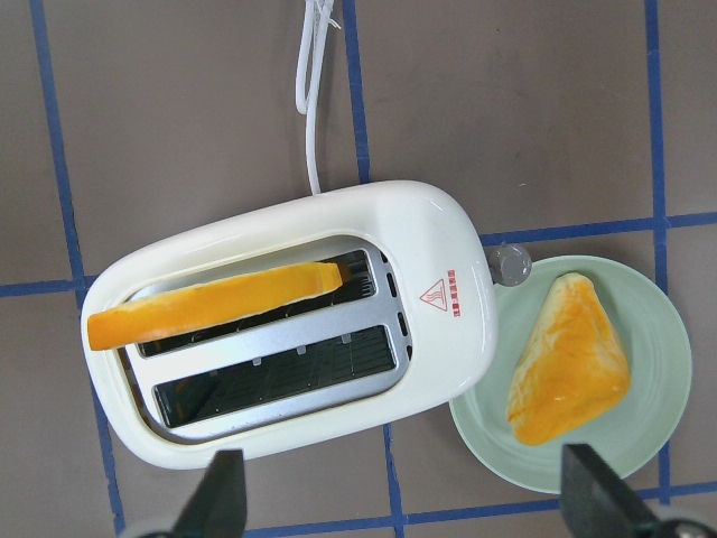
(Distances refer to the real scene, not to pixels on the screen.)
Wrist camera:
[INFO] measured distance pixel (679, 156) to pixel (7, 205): 21.8 in
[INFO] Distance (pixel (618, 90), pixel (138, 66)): 15.1 in
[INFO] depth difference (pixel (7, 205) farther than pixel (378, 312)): 5.8 in
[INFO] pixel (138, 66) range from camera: 16.1 in
